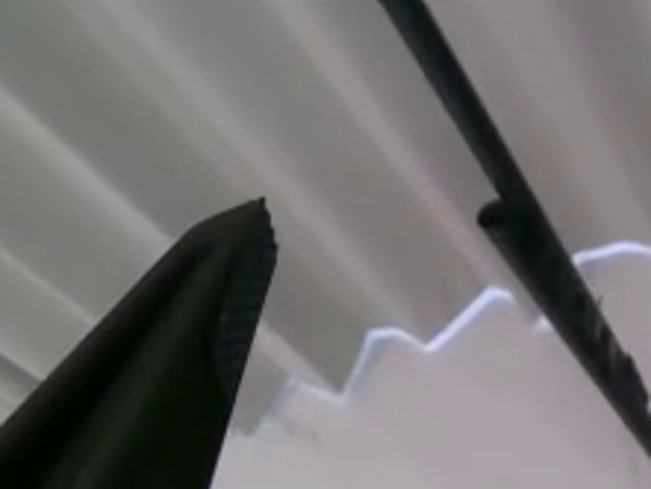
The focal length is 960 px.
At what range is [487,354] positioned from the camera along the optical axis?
1.497 meters

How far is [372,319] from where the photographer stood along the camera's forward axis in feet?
5.163

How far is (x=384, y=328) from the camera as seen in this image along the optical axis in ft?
5.252

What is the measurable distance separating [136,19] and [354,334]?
64.0 centimetres

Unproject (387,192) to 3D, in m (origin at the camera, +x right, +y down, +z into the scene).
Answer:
(0.092, -0.072, 1.376)

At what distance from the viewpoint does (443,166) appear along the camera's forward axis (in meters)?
1.324

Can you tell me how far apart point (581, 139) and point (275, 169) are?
423mm

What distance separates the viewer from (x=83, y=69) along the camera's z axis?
4.019ft

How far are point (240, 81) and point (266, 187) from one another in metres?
0.176

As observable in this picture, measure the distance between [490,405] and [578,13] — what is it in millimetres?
603

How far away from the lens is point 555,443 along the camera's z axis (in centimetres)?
133.8

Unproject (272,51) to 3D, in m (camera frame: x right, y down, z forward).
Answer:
(-0.057, -0.233, 1.208)

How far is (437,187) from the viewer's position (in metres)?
1.344

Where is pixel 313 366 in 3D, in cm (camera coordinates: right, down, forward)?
(-1.1, 19.7, 158.0)

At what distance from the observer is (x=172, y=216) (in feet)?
4.526

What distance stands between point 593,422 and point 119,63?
2.563 ft

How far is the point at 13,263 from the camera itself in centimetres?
141.2
